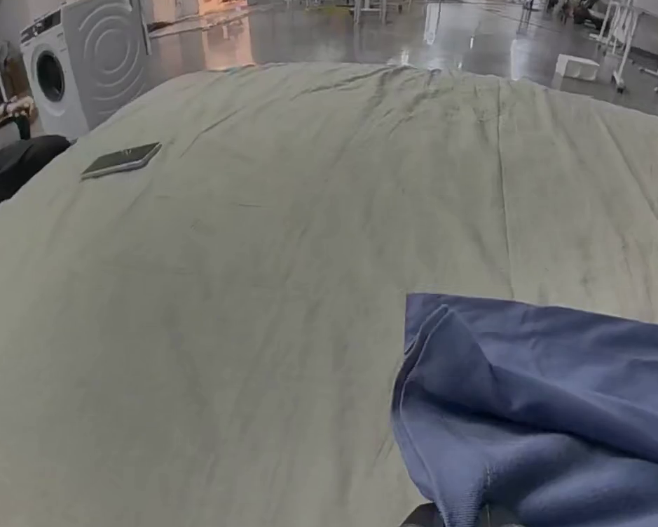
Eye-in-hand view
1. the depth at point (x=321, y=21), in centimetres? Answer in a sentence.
It's 436.6 cm away.
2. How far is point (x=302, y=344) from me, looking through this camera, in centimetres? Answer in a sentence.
The depth is 31.3 cm.
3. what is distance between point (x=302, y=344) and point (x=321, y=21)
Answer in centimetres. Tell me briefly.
501.6 cm or so.
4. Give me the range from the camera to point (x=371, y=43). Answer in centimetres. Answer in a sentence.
The camera is 336.0 cm from point (x=371, y=43).
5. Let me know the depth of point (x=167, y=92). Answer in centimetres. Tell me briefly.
93.3 cm.
